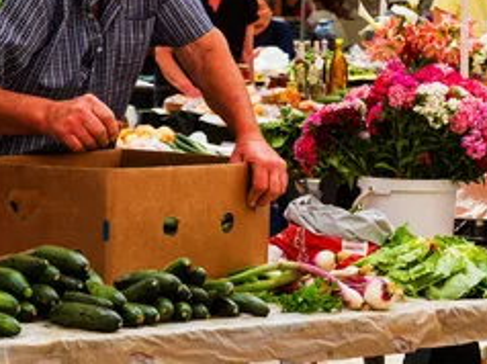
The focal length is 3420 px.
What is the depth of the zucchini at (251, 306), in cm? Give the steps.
Endpoints: (231, 298), (271, 308)
Actual size ≈ 9.1 cm
Apparent size = sqrt((271 - 231)^2 + (308 - 298)^2) = 41 px
Distance from the camera = focal length * actual size / apparent size = 3420 * 9.1 / 41 = 759.1 cm
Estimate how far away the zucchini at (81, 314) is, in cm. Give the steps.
Endpoints: (49, 311), (122, 321)
Actual size ≈ 14.9 cm
Apparent size = sqrt((122 - 49)^2 + (321 - 311)^2) = 74 px
Distance from the camera = focal length * actual size / apparent size = 3420 * 14.9 / 74 = 688.6 cm
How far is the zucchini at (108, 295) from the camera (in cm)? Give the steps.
Endpoints: (83, 284), (128, 304)
Actual size ≈ 10.2 cm
Apparent size = sqrt((128 - 83)^2 + (304 - 284)^2) = 49 px
Distance from the camera = focal length * actual size / apparent size = 3420 * 10.2 / 49 = 711.9 cm
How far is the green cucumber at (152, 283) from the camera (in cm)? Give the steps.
Endpoints: (116, 289), (180, 278)
Actual size ≈ 13.8 cm
Apparent size = sqrt((180 - 116)^2 + (289 - 278)^2) = 65 px
Distance from the camera = focal length * actual size / apparent size = 3420 * 13.8 / 65 = 726.1 cm
